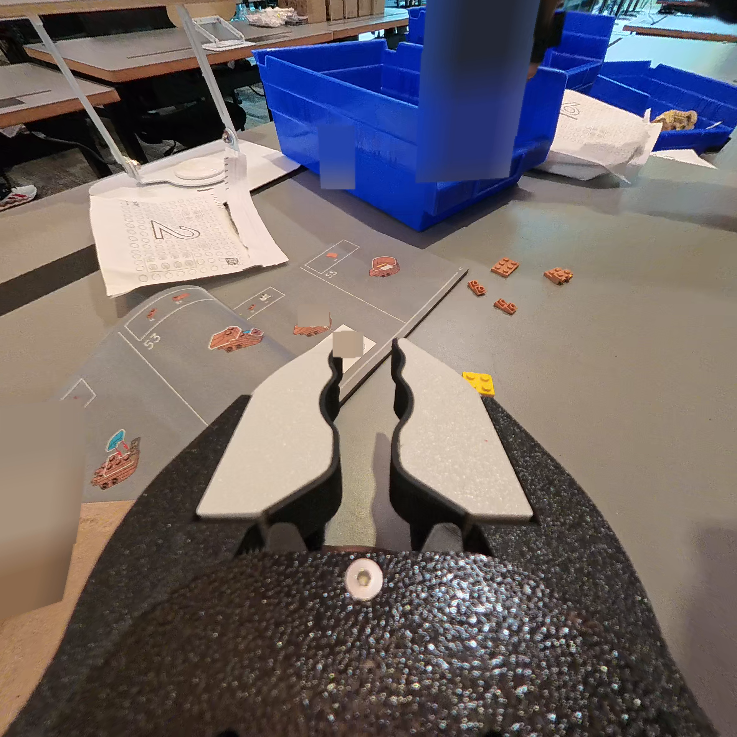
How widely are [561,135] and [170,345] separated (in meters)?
0.503

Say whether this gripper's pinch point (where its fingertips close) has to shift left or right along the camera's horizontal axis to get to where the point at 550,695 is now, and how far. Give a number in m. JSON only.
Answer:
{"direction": "right", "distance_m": 0.023}

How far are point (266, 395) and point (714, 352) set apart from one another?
31.5 cm

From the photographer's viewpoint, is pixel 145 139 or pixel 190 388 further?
pixel 145 139

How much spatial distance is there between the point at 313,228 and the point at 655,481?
1.115ft

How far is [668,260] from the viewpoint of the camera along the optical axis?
0.296 m

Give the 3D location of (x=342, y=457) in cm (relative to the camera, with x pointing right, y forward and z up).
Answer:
(-1.5, 17.8, -5.1)

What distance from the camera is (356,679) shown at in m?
0.040

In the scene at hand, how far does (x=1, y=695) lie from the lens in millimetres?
117

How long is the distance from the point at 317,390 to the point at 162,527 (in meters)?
0.049

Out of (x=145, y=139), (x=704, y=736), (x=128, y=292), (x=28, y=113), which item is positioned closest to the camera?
(x=704, y=736)

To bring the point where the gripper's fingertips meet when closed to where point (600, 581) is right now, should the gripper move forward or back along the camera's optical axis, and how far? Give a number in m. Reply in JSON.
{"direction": "back", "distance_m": 0.090}

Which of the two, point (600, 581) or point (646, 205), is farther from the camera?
point (646, 205)

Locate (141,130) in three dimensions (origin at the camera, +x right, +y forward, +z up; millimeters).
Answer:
(-1205, 1642, 1265)

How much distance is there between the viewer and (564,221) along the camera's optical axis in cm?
33.8

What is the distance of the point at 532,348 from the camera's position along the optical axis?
0.751 feet

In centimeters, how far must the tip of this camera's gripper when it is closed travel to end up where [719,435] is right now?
22.4

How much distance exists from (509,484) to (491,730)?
40 mm

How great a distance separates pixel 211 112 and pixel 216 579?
2337 mm

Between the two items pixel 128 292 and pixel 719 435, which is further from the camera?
pixel 128 292

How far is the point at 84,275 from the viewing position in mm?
276

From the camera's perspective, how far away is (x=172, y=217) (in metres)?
0.317

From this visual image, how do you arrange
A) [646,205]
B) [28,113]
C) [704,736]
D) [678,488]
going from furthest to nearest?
[28,113], [646,205], [678,488], [704,736]

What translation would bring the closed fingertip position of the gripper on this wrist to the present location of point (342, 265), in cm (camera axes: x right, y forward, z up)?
(-2.4, 14.2, 8.4)

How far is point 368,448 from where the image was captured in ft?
0.596

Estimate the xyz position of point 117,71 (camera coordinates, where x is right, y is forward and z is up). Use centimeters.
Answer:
(-90.3, 111.1, 106.9)

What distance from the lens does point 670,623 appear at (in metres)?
0.134
